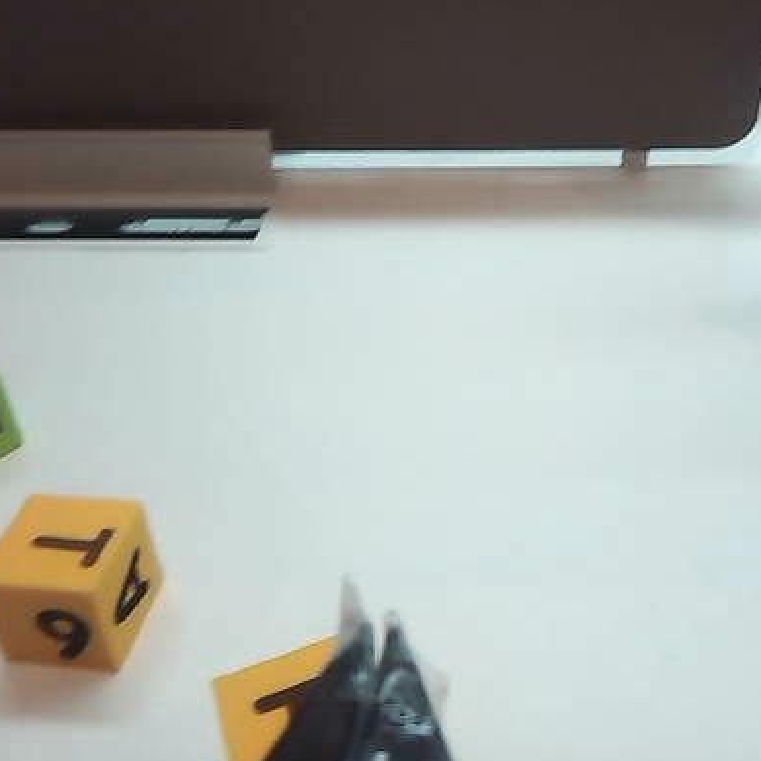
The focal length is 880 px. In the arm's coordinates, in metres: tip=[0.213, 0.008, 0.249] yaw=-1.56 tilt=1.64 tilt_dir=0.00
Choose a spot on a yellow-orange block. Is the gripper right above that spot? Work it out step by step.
Yellow-orange block: at (67, 584)
Going straight down, the gripper lands: below the image
Offset right in the image ~ -0.151 m
Offset up in the image ~ 0.188 m
Image right, in the arm's axes = (cos(yaw), sin(yaw)) = (cos(-1.56), sin(-1.56)) = (0.011, -1.000)
Image up, in the arm's axes = (-sin(yaw), cos(yaw)) = (1.000, 0.011)
Move = offset right * image right + offset up * image up = -0.151 * (0.011, -1.000) + 0.188 * (1.000, 0.011) = (0.186, 0.153) m
New position = tip + move = (0.213, 0.008) + (0.186, 0.153) = (0.399, 0.161) m
Length of the move = sqrt(0.186**2 + 0.153**2) = 0.241 m
Lined up (within 0.02 m)? 0.241 >= 0.02, so no
